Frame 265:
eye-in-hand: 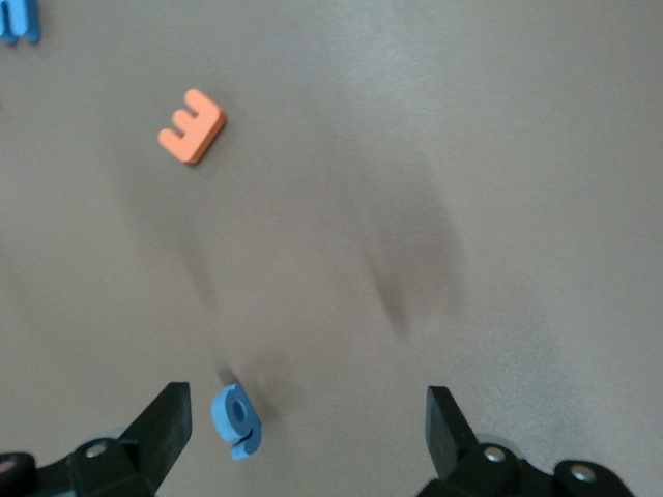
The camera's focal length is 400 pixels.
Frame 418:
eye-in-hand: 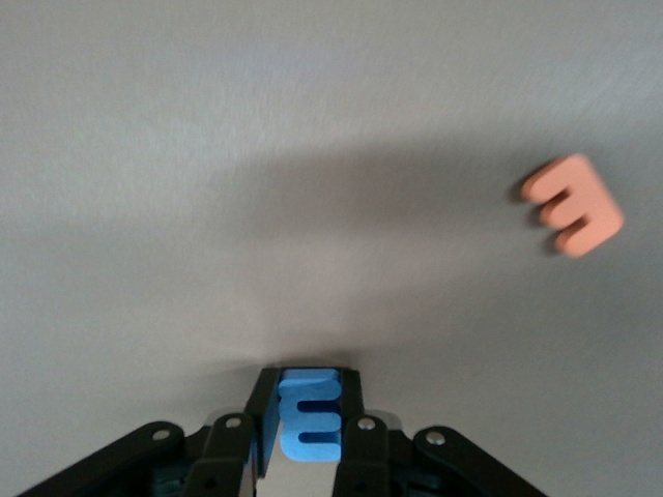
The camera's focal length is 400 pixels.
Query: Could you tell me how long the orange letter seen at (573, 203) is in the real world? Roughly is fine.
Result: I'd put the orange letter seen at (573, 203) at 0.03 m.
